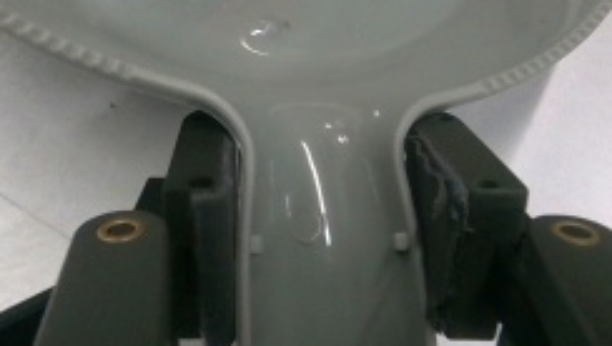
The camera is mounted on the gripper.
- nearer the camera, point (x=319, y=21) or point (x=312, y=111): point (x=312, y=111)
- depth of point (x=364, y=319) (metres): 0.081
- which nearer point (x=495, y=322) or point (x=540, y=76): point (x=495, y=322)
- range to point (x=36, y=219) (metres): 0.110
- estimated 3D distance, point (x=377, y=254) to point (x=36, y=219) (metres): 0.072
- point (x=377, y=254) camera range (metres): 0.086
